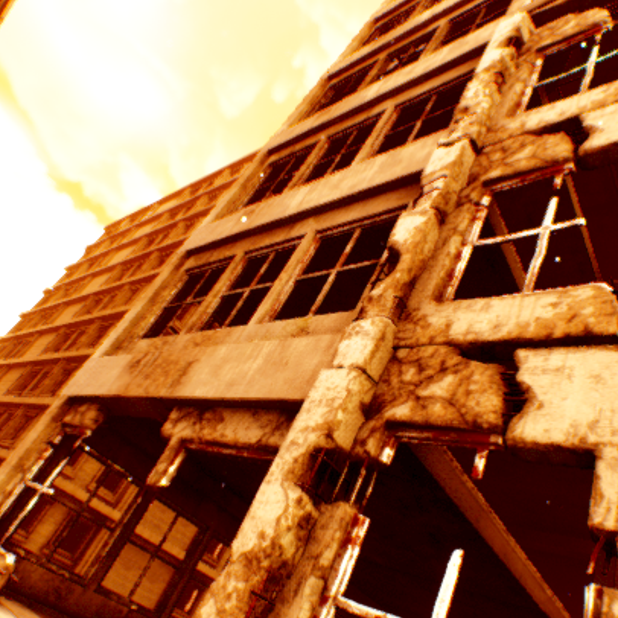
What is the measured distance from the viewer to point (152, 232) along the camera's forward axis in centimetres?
3625

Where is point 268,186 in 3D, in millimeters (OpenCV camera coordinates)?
(-721, -2152, 9063)

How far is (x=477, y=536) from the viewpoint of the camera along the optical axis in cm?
498

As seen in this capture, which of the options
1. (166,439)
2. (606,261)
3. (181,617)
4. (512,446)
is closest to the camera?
(512,446)

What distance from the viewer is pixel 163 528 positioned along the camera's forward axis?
24.4 m

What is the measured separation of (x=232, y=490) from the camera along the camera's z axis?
324 inches

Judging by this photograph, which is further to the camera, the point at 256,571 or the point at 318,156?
the point at 318,156

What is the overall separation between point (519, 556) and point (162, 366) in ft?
15.9

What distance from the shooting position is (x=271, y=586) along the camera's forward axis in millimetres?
2662

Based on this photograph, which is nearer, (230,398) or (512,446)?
(512,446)

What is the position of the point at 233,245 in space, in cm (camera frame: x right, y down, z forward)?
(-114, -92, 753)

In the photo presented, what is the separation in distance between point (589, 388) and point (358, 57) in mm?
10543

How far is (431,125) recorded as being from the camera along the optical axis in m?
8.50

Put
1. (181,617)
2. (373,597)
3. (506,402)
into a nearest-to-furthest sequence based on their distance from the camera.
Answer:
(506,402) < (373,597) < (181,617)

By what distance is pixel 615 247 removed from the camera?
466 inches

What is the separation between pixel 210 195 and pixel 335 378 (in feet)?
109

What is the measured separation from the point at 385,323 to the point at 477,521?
2.69 metres

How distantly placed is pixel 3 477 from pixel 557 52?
8495mm

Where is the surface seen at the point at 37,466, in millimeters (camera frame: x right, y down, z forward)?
(-3475, 2035, 6115)

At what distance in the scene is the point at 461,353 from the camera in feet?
11.0

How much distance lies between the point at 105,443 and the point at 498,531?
17.7 feet

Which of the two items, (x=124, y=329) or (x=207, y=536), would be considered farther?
(x=207, y=536)

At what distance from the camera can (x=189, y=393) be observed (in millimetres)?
4733
